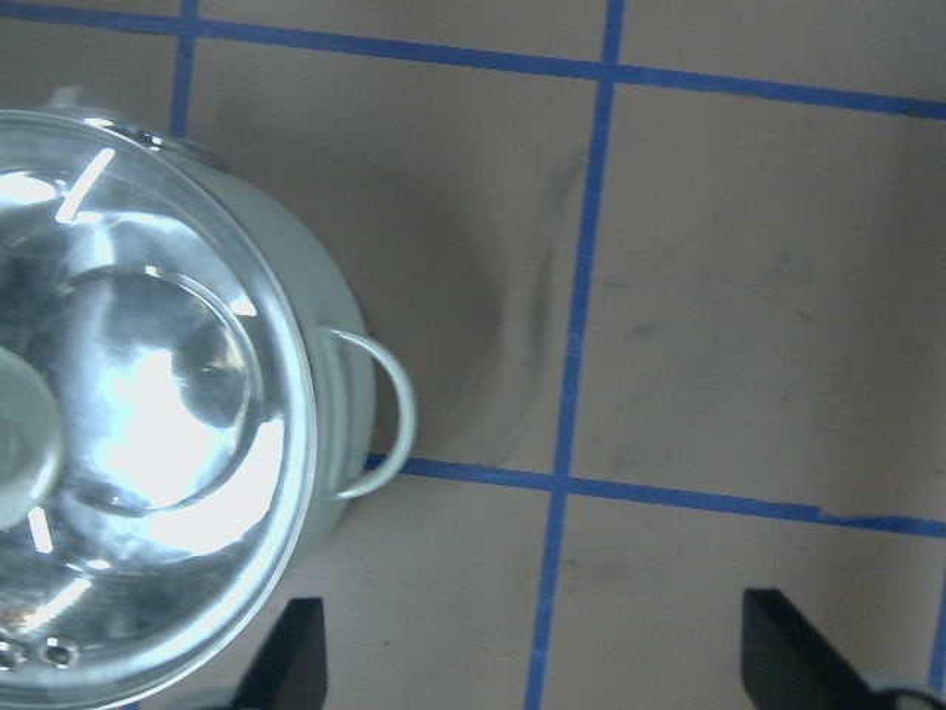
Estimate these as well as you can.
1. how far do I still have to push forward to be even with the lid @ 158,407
7.7 inches.
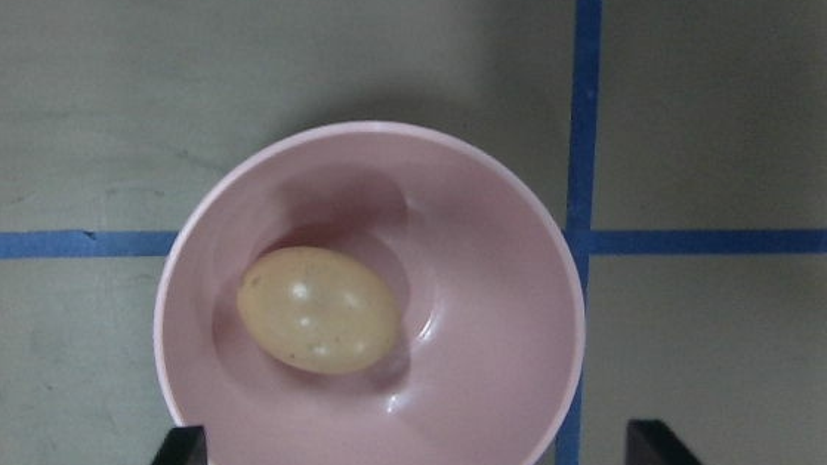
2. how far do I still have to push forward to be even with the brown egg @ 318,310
3.0 inches.
